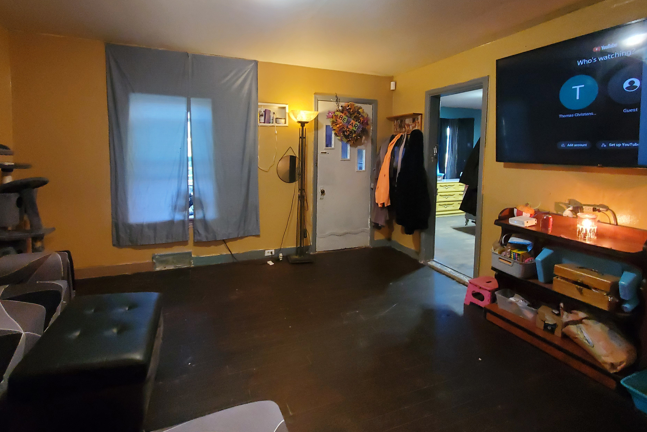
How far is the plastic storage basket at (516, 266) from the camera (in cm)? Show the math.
Edge pixels: (491, 261), (536, 271)
True size ~ 35.4 cm
Size in pixels = sqrt((536 - 491)**2 + (271 - 261)**2) = 46 px
Focal length ~ 290 px
Depth = focal length * true size / size in pixels = 290 * 35.4 / 46 = 223.2 cm
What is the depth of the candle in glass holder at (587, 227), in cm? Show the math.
Edge pixels: (587, 212), (587, 239)
True size ~ 18.1 cm
Size in pixels = 239 - 212 = 27 px
Depth = focal length * true size / size in pixels = 290 * 18.1 / 27 = 194.4 cm
